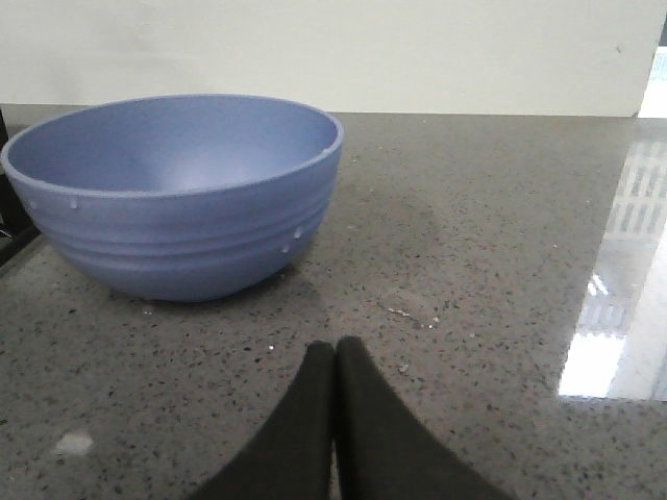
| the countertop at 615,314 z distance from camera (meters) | 0.242 |
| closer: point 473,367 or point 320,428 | point 320,428 |
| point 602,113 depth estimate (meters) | 0.539 |
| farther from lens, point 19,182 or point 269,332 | point 269,332 |
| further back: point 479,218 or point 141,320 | point 479,218 |
